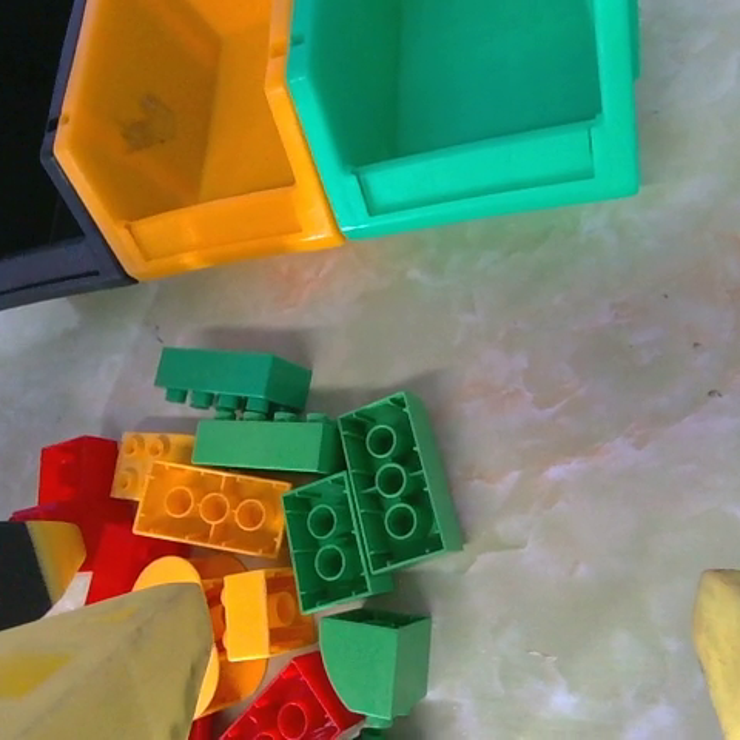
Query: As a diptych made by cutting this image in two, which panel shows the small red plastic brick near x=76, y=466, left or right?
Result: left
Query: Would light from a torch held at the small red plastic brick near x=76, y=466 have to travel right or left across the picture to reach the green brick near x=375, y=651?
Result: right
